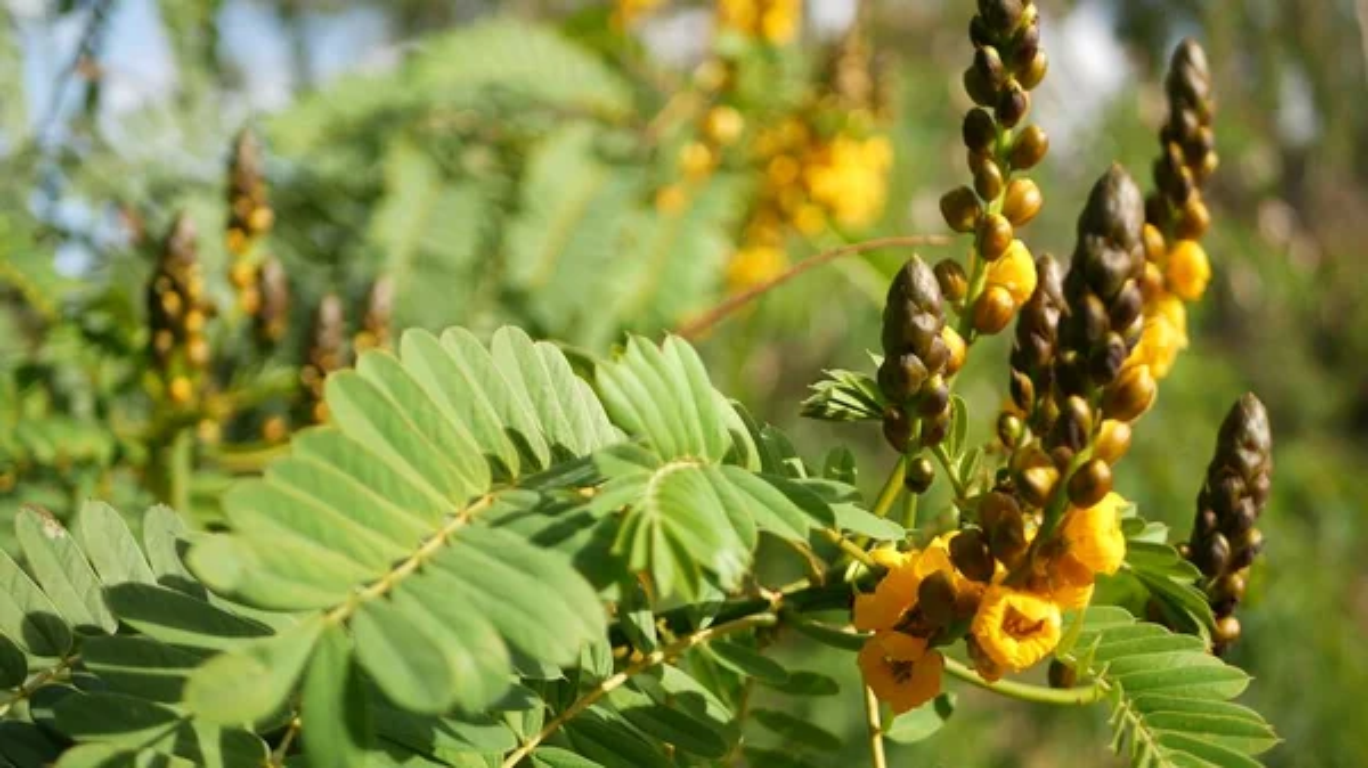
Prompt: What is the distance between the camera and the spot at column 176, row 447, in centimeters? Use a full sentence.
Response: The spot at column 176, row 447 appears at a camera distance of 87.8 centimetres.

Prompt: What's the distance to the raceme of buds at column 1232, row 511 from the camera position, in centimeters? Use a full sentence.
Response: The z-distance from the camera to the raceme of buds at column 1232, row 511 is 62.4 centimetres.

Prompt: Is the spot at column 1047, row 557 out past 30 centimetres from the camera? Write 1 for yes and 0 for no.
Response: 1

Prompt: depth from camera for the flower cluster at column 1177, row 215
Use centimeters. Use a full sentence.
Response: The depth of the flower cluster at column 1177, row 215 is 70.4 centimetres.

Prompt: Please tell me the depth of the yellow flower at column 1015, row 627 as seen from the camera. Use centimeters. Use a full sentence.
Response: The z-distance from the camera to the yellow flower at column 1015, row 627 is 55.9 centimetres.

